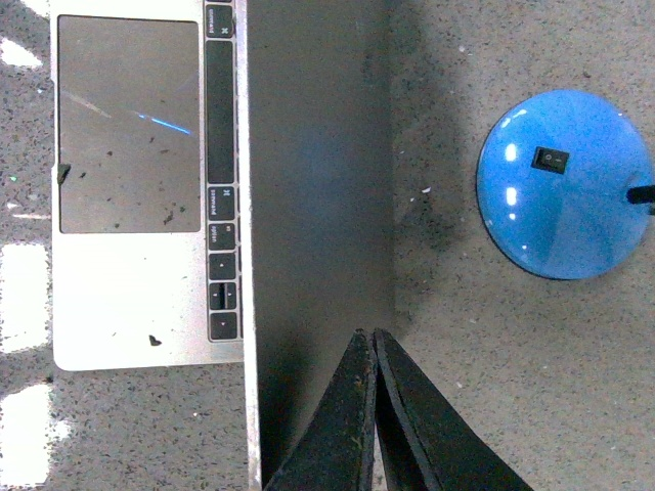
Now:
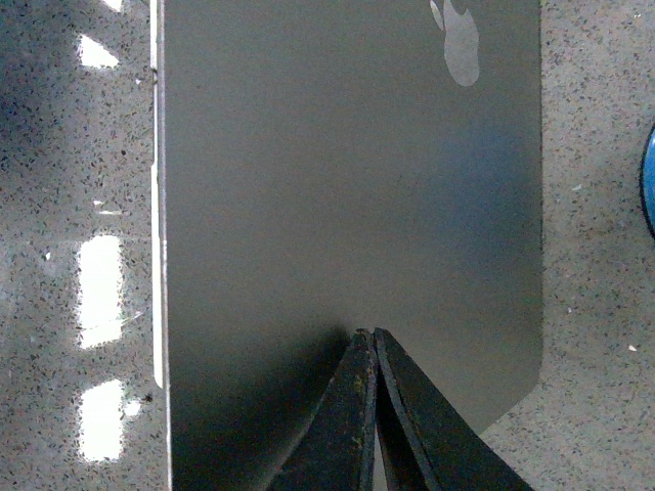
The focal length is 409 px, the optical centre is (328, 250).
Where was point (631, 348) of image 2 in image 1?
[472, 321]
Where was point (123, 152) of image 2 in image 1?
[25, 155]
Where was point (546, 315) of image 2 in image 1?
[403, 295]
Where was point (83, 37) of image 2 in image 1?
out of view
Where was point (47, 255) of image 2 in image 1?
out of view
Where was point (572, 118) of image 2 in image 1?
[422, 133]
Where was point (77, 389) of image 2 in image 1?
out of view
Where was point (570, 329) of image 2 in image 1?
[423, 307]
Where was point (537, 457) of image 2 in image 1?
hidden
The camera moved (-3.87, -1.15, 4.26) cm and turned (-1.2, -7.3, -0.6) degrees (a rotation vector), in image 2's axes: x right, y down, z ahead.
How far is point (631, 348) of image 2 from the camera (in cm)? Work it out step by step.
Same point in image 1: (472, 321)
Lens distortion: small
With the camera's turn undone = (472, 321) rotated by (1.2, 7.3, 0.6) degrees = (532, 318)
Shift in x = 532 - 631 = -99 px
Pixels from centre = 532 - 328 = 204 px
Depth = (focal length * move right - pixels from centre * move ahead) / shift = (409 * (-3.87) - 204 * 4.26) / (-99) = (-1582.83 - 869.04) / (-99) = -2451.87 / (-99) = 24.8 cm
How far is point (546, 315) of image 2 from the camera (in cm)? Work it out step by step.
Same point in image 1: (403, 295)
Lens distortion: small
With the camera's turn undone = (403, 295) rotated by (1.2, 7.3, 0.6) degrees = (458, 289)
Shift in x = 458 - 546 = -88 px
Pixels from centre = 458 - 328 = 130 px
Depth = (focal length * move right - pixels from centre * move ahead) / shift = (409 * (-3.87) - 130 * 4.26) / (-88) = (-1582.83 - 553.8) / (-88) = -2136.63 / (-88) = 24.3 cm
